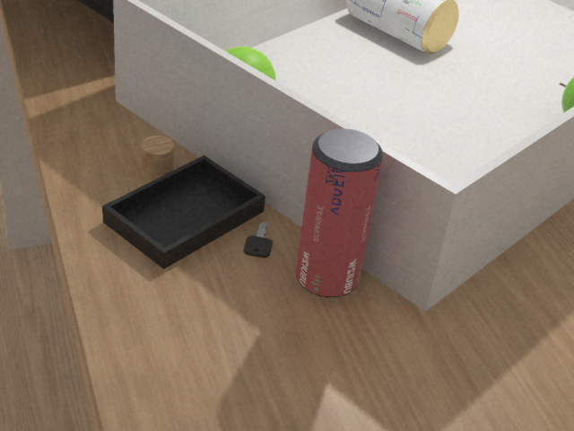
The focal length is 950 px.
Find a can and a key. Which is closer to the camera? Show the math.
Can: pixel (337, 211), depth ≈ 71.0 cm
Key: pixel (258, 243), depth ≈ 81.0 cm
Depths: 71.0 < 81.0
Closer: can
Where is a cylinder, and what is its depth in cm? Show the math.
Location: (157, 154)
Opposite edges: (157, 136), (157, 174)
Size in pixels = 174 - 136 = 38 px
Physical size ≈ 3.6 cm
Distance from the camera = focal length * physical size / size in pixels = 950 * 3.6 / 38 = 90.0 cm
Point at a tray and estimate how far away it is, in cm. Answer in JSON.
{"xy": [183, 210], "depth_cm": 83.6}
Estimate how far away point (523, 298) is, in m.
0.792
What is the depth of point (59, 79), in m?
0.990
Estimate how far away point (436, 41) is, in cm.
108.7
